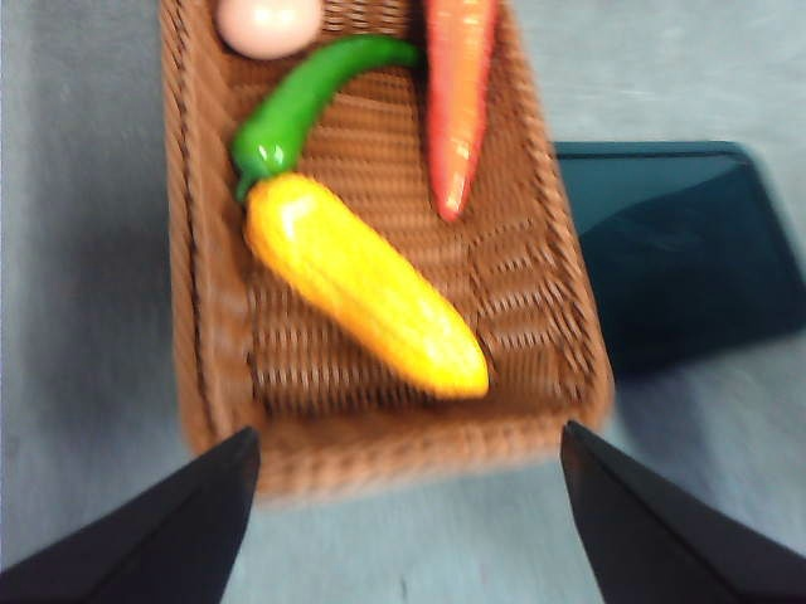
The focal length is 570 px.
the depth at the carrot? A rough figure will do. Write numbers in words.
thirty-three centimetres
Move the jaws to point at the carrot: how far each way? A rough figure will do. Write numbers in words.
three centimetres to the right, seven centimetres up
to reach the black tray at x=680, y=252 do the jaws go right? True or false?
true
left/right distance from the fingertips to the green chili pepper
A rough figure will do. Write numbers in words.
six centimetres to the left
How much more must the gripper move forward for its fingers to be level with the green chili pepper? A rough figure will do. Write numbers in words.
twenty-one centimetres
